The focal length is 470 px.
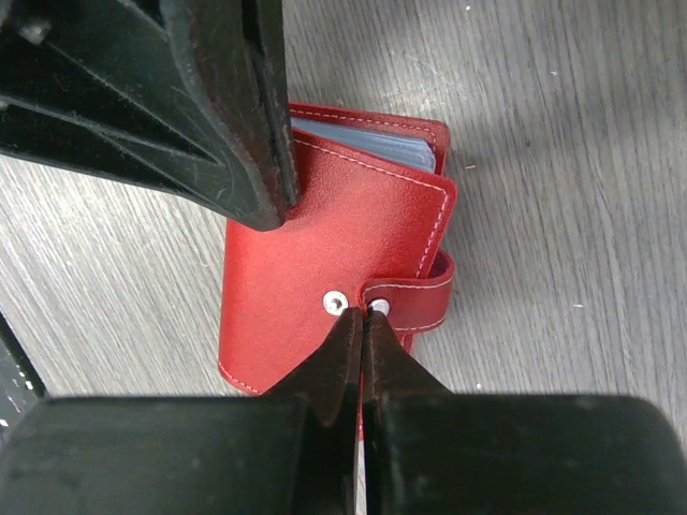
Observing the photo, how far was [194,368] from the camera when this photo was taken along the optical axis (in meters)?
0.22

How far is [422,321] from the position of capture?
0.494ft

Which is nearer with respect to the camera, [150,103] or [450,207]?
[150,103]

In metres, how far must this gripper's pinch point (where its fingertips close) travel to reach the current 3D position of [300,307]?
0.03

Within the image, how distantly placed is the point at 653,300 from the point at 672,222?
0.03 metres

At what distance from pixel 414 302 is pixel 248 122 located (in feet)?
0.25

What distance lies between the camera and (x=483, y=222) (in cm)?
16.0

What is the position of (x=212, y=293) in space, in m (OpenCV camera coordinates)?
(-0.056, 0.016, 0.204)

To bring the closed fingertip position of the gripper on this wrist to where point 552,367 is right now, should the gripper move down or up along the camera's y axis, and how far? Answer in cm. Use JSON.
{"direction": "down", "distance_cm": 2.2}

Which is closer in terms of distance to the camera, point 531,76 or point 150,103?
point 150,103

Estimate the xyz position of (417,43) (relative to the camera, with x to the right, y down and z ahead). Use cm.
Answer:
(2.3, -6.7, 14.5)

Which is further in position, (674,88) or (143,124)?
(674,88)

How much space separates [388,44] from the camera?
148 mm

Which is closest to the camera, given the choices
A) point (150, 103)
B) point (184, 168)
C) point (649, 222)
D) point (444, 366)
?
point (150, 103)

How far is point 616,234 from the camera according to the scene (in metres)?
0.15

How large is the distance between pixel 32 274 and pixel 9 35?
0.17 metres

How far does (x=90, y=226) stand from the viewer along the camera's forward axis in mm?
208

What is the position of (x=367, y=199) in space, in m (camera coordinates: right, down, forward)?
(0.007, -0.018, 0.141)

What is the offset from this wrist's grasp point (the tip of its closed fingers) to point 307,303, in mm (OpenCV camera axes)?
(-18, -4, 12)

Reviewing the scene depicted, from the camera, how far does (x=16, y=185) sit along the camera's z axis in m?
0.21

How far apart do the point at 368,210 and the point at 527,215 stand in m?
0.06

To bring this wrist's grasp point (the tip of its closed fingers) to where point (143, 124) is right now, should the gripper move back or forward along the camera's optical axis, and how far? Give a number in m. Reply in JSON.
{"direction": "back", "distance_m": 0.046}

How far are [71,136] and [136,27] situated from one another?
0.04 m

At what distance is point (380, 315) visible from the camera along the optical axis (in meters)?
0.13

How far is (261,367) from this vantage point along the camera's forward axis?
17.6 centimetres

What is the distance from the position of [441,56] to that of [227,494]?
0.473 feet

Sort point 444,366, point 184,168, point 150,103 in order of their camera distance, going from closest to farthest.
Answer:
1. point 150,103
2. point 184,168
3. point 444,366
